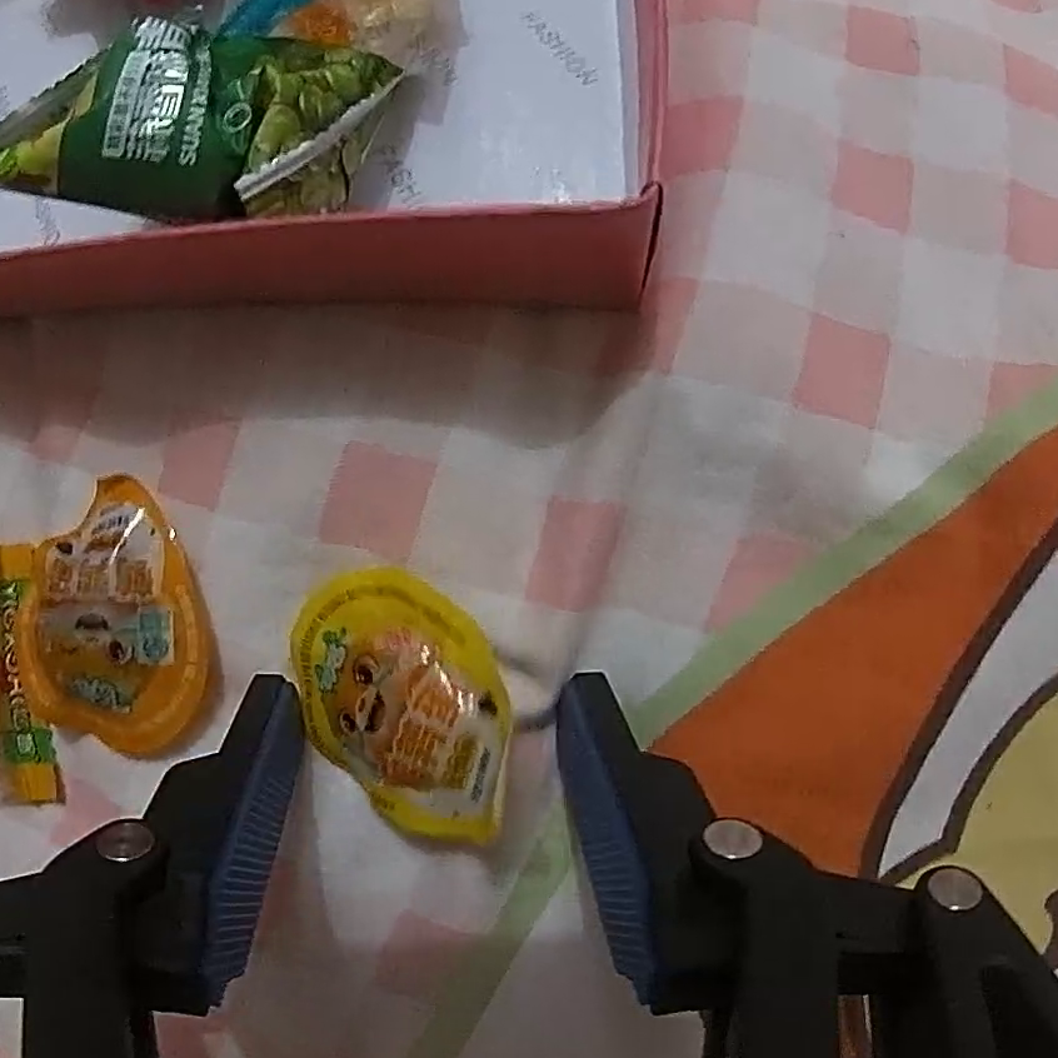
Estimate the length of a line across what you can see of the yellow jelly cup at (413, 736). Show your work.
True size ~ 4.3 cm
Opposite edges: (372, 568), (439, 843)
Size in the image = sqrt((439 - 372)**2 + (843 - 568)**2) = 283 px
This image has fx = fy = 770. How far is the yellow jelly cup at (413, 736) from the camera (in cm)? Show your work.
Depth = focal length * true size / size in the image = 770 * 4.3 / 283 = 11.7 cm
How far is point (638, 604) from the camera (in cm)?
11.0
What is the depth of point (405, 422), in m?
0.121
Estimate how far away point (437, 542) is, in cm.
11.7
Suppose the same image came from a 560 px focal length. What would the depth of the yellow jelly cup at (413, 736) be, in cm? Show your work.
Depth = focal length * true size / size in the image = 560 * 4.3 / 283 = 8.5 cm
